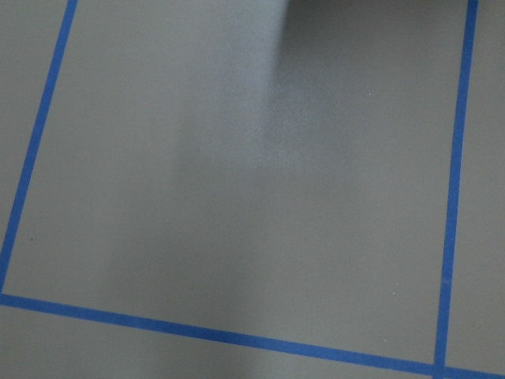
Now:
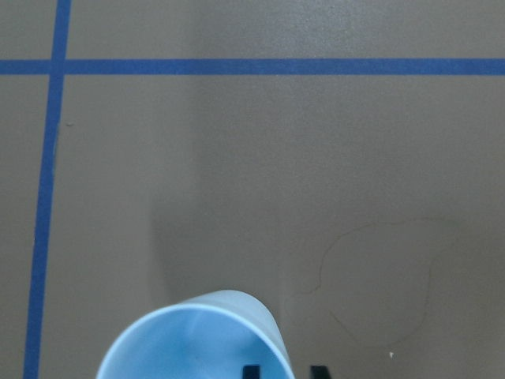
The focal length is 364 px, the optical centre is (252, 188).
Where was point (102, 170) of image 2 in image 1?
out of view
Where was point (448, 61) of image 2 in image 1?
[259, 340]
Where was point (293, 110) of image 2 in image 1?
[153, 359]
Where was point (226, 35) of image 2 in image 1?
[117, 296]
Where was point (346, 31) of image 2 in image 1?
[197, 307]
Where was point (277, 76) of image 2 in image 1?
[147, 332]
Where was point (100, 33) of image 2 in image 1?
[29, 279]
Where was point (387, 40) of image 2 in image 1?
[223, 319]
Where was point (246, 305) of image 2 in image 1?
out of view
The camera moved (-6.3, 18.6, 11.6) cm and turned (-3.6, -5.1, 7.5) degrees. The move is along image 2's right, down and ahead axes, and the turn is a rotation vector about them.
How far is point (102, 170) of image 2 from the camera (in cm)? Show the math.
In image 1: out of view, so can't triangulate
Depth by eye ≈ 22.8 cm
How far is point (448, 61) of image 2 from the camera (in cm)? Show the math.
In image 1: (259, 340)
Lens distortion: small
Without the rotation = (259, 340) rotated by (3.6, 5.1, -7.5) degrees = (309, 311)
Parallax in y = 311 − 61 = 250 px
Pixels from centre = 311 − 188 = 123 px
Depth = (focal length × move down − pixels from centre × move ahead) ÷ parallax = (364 × 18.6 − 123 × 11.6) ÷ 250 = (6770.4 − 1426.8) ÷ 250 = 5343.6 ÷ 250 = 21.4 cm
